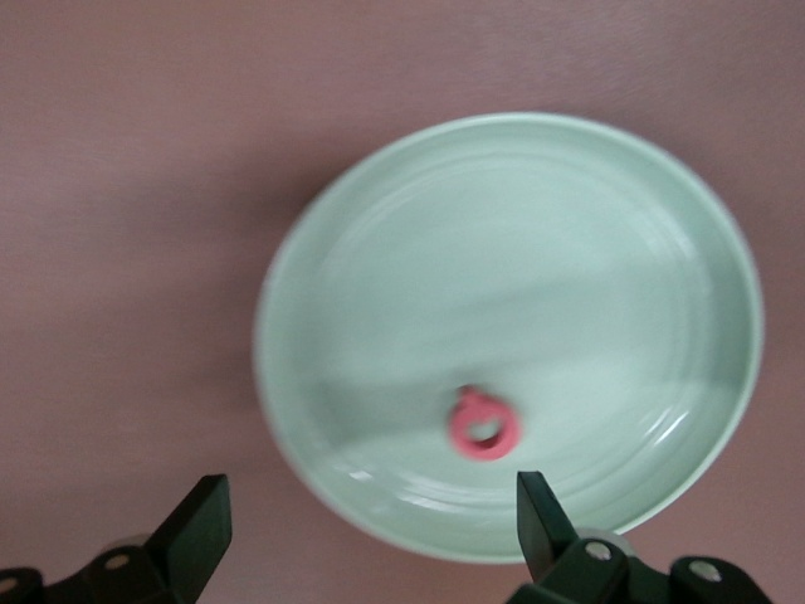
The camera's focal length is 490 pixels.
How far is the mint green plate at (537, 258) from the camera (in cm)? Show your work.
Actual size ≈ 19.2 cm
Edges: (263, 401), (752, 268)
Size in the image = √((752 - 263)² + (401 - 268)²) = 507 px
Depth = focal length · actual size / size in the image = 490 · 19.2 / 507 = 18.6 cm
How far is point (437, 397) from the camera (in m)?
0.23
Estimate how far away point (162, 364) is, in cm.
23.0
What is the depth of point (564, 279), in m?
0.20
